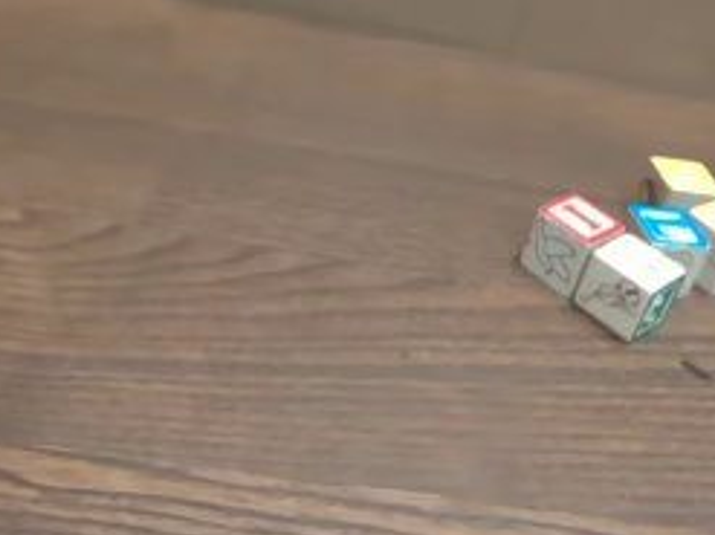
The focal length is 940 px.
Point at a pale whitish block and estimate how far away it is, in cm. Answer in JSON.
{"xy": [632, 281], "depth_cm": 38.6}
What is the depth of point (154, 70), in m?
0.518
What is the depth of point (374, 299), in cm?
38.6
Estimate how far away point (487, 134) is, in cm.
53.3
